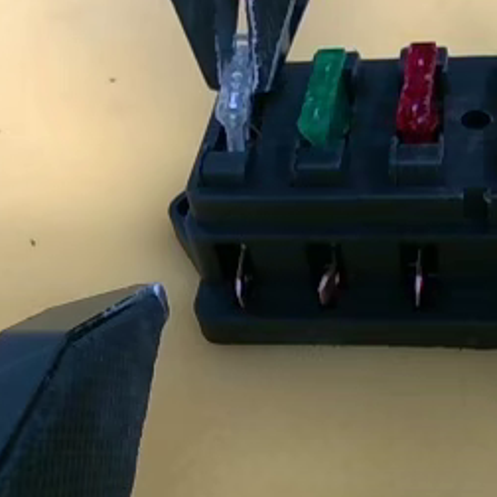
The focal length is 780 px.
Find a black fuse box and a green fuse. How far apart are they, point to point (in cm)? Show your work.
Black fuse box: at (482, 239), depth ~ 11.8 cm
Green fuse: at (324, 113), depth ~ 11.9 cm
Offset across the image ~ 3.1 cm
Depth offset = 11.9 - 11.8 = 0.1 cm
Distance = sqrt(offset across the image**2 + depth offset**2) = sqrt(3.1**2 + 0.1**2) = 3.1 cm
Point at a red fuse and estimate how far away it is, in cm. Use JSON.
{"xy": [421, 103], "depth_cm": 12.0}
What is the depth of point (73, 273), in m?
0.14
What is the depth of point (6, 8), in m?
0.19
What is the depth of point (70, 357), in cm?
7.2
